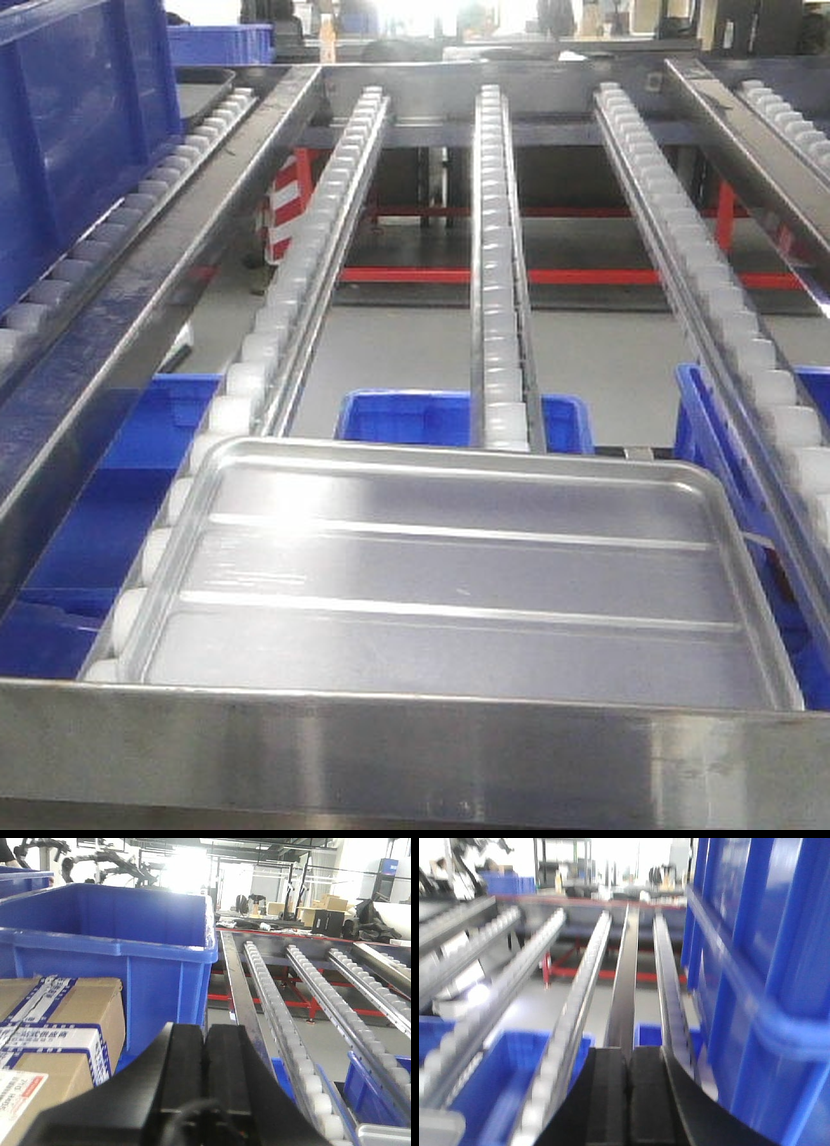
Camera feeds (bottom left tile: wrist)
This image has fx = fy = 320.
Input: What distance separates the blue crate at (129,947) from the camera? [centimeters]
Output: approx. 37.5 centimeters
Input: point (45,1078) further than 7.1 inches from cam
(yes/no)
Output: yes
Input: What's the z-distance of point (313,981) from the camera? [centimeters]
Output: approx. 83.4 centimeters
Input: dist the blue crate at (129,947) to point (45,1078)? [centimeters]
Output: approx. 16.7 centimeters
